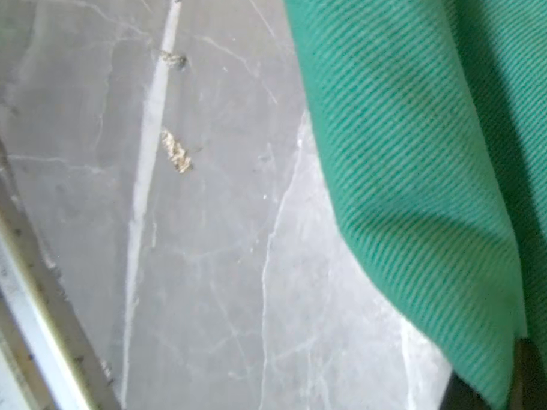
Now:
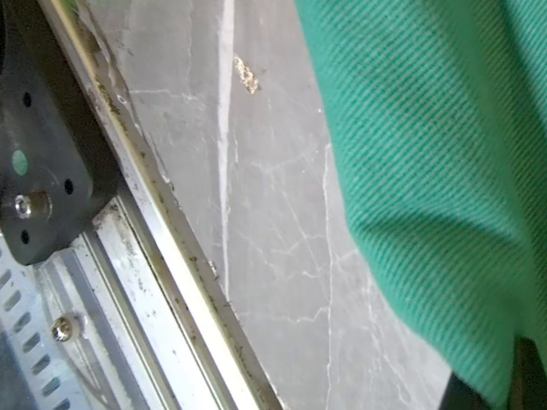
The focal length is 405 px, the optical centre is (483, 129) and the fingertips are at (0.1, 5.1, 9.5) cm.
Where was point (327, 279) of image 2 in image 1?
[258, 380]
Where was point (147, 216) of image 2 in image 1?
[16, 308]
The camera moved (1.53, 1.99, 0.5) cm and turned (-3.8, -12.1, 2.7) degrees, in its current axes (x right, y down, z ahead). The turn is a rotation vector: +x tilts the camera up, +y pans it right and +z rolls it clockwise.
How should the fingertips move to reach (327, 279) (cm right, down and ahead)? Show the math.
Match in image 1: (258, 380)
Lens distortion: small, but non-square pixels can throw off triangulation
Depth ≈ 14.4 cm
Right of the camera ≈ -5.6 cm
Down from the camera ≈ 5.0 cm
From the fingertips = (right, down, depth) - fingertips = (-5.6, 5.0, 14.4) - (0.1, 5.1, 9.5) = (-5.7, -0.1, 4.9) cm
Would the fingertips close on that exact spot? no
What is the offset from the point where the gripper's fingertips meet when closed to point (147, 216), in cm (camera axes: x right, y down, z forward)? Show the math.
Match in image 1: (16, 308)
Lens distortion: small, but non-square pixels can throw off triangulation
Depth ≈ 16.9 cm
Right of the camera ≈ -14.1 cm
Down from the camera ≈ 3.4 cm
From the fingertips = (right, down, depth) - fingertips = (-14.1, 3.4, 16.9) - (0.1, 5.1, 9.5) = (-14.2, -1.7, 7.4) cm
Would the fingertips close on that exact spot? no
